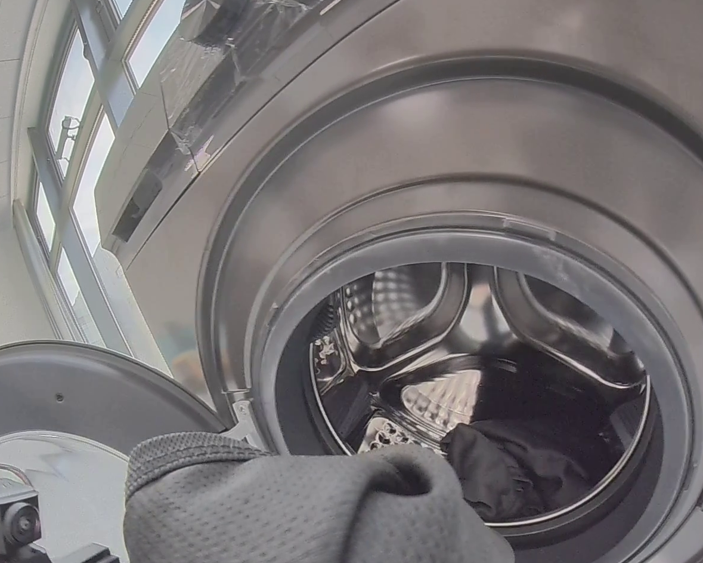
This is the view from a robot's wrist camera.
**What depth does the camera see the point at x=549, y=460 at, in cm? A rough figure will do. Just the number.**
27

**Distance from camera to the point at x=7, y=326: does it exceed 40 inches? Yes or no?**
Yes.

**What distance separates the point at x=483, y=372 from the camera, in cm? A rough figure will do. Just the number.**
44

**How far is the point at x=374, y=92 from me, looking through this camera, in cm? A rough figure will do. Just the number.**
14

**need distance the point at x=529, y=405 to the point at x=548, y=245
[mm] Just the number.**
375

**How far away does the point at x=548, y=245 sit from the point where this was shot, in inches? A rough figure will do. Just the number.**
5

